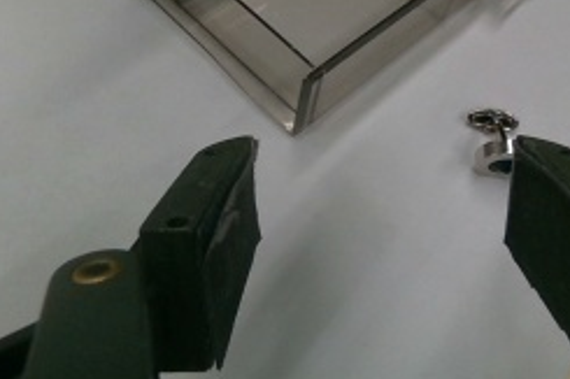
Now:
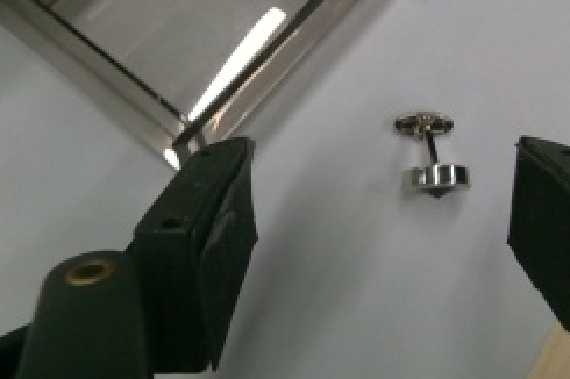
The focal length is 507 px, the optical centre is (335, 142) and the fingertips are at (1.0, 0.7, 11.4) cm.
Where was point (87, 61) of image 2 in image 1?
[223, 37]
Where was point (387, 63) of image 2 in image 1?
[461, 73]
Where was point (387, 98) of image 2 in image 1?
[460, 100]
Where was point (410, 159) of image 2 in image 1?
[481, 145]
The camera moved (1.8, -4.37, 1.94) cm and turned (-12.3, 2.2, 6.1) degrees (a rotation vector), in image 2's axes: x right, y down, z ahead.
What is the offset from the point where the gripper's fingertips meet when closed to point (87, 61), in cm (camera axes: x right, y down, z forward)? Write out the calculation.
Match in image 1: (223, 37)
Lens distortion: small
Without the rotation = (223, 37) rotated by (12.3, -2.2, -6.1) degrees = (176, -70)
Parallax in y = -70 - 61 = -131 px
Pixels from centre = -70 - 142 = -212 px
Depth = (focal length * move down - pixels from centre * move ahead) / parallax = (507 * (-4.37) - (-212) * 1.94) / (-131) = (-2215.59 - (-411.28)) / (-131) = -1804.31 / (-131) = 13.8 cm
Right of the camera = (x - centre x) * depth / focal length = (87 - 335) * 13.8 / 507 = -6.8 cm
Down from the camera = (y - centre y) * depth / focal length = (61 - 142) * 13.8 / 507 = -2.2 cm
From the fingertips = (right, down, depth) - fingertips = (-6.8, -2.2, 13.8) - (1.0, 0.7, 11.4) = (-7.8, -2.9, 2.4) cm
If I closed now, would that point be between the fingertips? no
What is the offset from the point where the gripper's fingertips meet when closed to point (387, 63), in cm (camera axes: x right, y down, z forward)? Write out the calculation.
Match in image 1: (461, 73)
Lens distortion: small
Without the rotation = (461, 73) rotated by (12.3, -2.2, -6.1) degrees = (433, -55)
Parallax in y = -55 - 63 = -118 px
Pixels from centre = -55 - 142 = -197 px
Depth = (focal length * move down - pixels from centre * move ahead) / parallax = (507 * (-4.37) - (-197) * 1.94) / (-118) = (-2215.59 - (-382.18)) / (-118) = -1833.41 / (-118) = 15.5 cm
Right of the camera = (x - centre x) * depth / focal length = (387 - 335) * 15.5 / 507 = 1.6 cm
Down from the camera = (y - centre y) * depth / focal length = (63 - 142) * 15.5 / 507 = -2.4 cm
From the fingertips = (right, down, depth) - fingertips = (1.6, -2.4, 15.5) - (1.0, 0.7, 11.4) = (0.6, -3.1, 4.1) cm
If I closed now, would that point be between the fingertips? no
